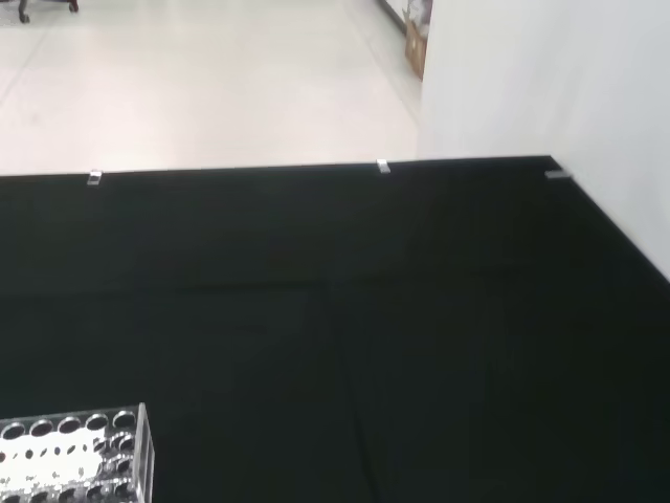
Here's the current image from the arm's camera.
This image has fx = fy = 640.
Tell me if the rack at (x=73, y=461) is beyond 0.84 feet from the camera.
Yes
Along the viewing direction, how far away is the surface at (x=538, y=261) (feet)?
3.1
The surface at (x=343, y=351) is how far from the camera (feet)?
2.6
how far away is the surface at (x=401, y=43) from the camera in this shot
Give it in feet.
13.1
Estimate the camera's range to the surface at (x=159, y=88). Give it in feet.
10.6
What's the straight distance from the rack at (x=73, y=461) over to the surface at (x=401, y=43) (feet)?
12.4
Tell me the distance from the viewpoint to the surface at (x=319, y=107). Give it in feet.
10.3
Can you tell how much farther the camera is from the surface at (x=498, y=24) than from the surface at (x=577, y=113) (feet)?
0.8
